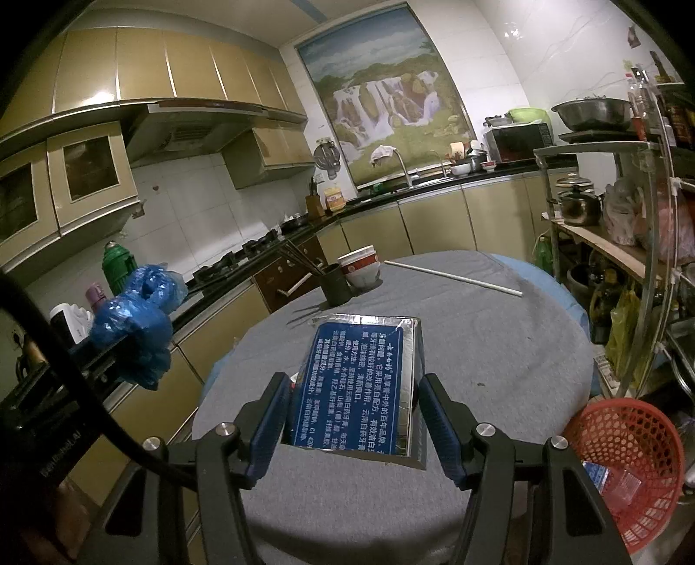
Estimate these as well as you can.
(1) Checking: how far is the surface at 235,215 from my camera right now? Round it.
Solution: 166cm.
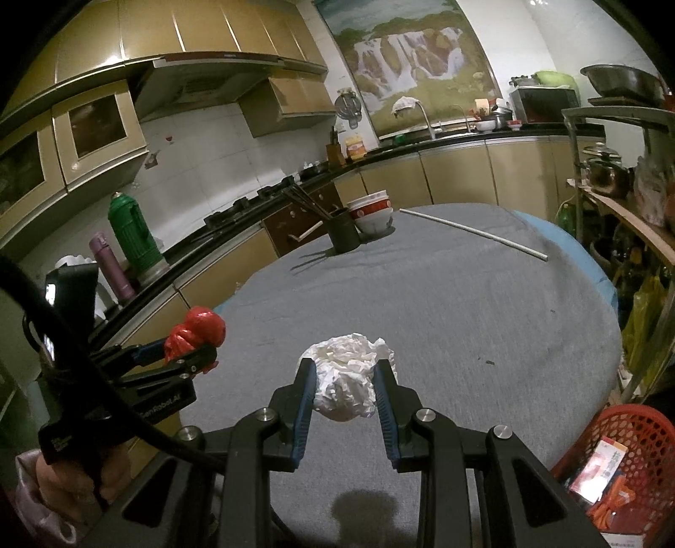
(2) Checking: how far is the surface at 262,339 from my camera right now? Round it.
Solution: 46cm.
